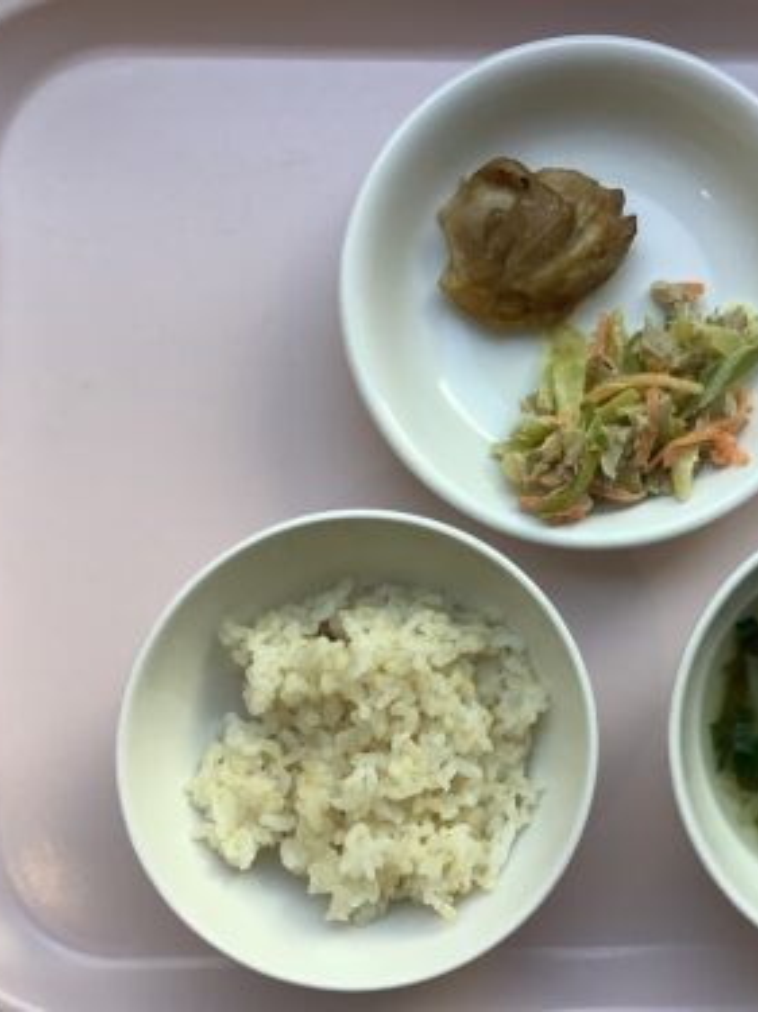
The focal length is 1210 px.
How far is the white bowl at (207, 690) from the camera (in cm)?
34.4
